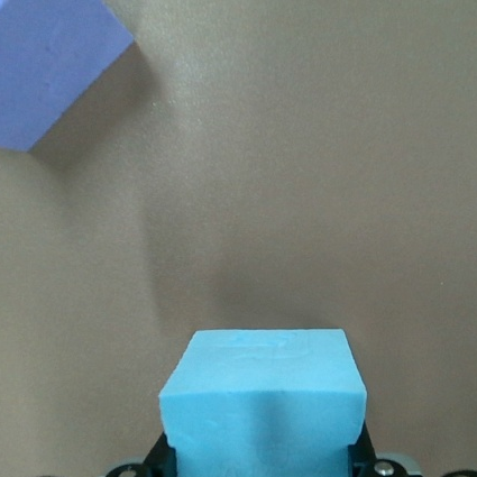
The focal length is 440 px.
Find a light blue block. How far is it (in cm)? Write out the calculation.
Position in the image: (263, 406)
Endpoints: (166, 434), (359, 434)
Span in pixels = 359 - 166 = 193 px
True span ≈ 5.7 cm
Distance from the camera = focal length × true span / span in pixels = 440 × 5.7 / 193 = 13.0 cm
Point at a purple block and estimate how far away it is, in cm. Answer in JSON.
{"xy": [16, 61], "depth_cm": 12.4}
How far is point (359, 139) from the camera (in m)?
0.168
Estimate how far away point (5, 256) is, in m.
0.170
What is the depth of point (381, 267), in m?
0.178
